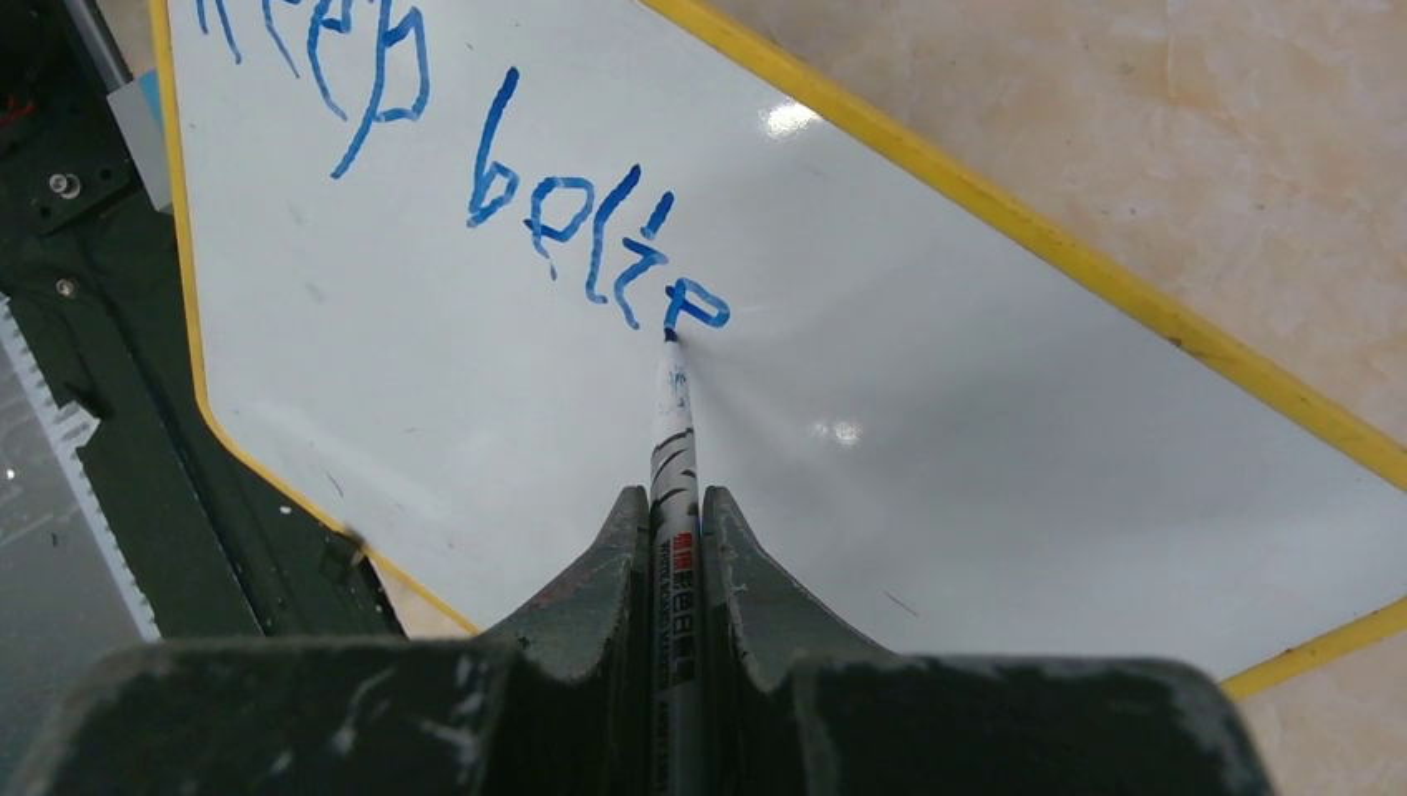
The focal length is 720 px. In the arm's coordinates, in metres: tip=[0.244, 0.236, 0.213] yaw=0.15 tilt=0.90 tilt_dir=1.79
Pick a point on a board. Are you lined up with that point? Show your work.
Board: pixel (495, 181)
Spot straight below the gripper: (729, 459)
Gap right in the picture ≈ -0.055 m
Gap up in the picture ≈ 0.081 m
Picture right, in the arm's axes = (cos(yaw), sin(yaw)) = (cos(0.15), sin(0.15)) = (0.989, 0.149)
Picture up, in the arm's axes = (-sin(yaw), cos(yaw)) = (-0.149, 0.989)
Move = gap right * picture right + gap up * picture up = -0.055 * (0.989, 0.149) + 0.081 * (-0.149, 0.989) = (-0.066, 0.072) m
Goal = tip + move = (0.244, 0.236) + (-0.066, 0.072) = (0.178, 0.308) m
Length of the move = sqrt((-0.066)^2 + 0.072^2) = 0.098 m
Lined up (within 0.02 m)? 0.098 >= 0.02, so no
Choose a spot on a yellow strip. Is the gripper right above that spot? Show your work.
Yellow strip: pixel (329, 521)
Spot straight below the gripper: (729, 459)
Gap right in the picture ≈ -0.182 m
Gap up in the picture ≈ -0.029 m
Picture right, in the arm's axes = (cos(yaw), sin(yaw)) = (cos(0.15), sin(0.15)) = (0.989, 0.149)
Picture up, in the arm's axes = (-sin(yaw), cos(yaw)) = (-0.149, 0.989)
Move = gap right * picture right + gap up * picture up = -0.182 * (0.989, 0.149) + (-0.029) * (-0.149, 0.989) = (-0.176, -0.056) m
Goal = tip + move = (0.244, 0.236) + (-0.176, -0.056) = (0.068, 0.180) m
Length of the move = sqrt((-0.176)^2 + (-0.056)^2) = 0.185 m
Lined up (within 0.02 m)? 0.185 >= 0.02, so no
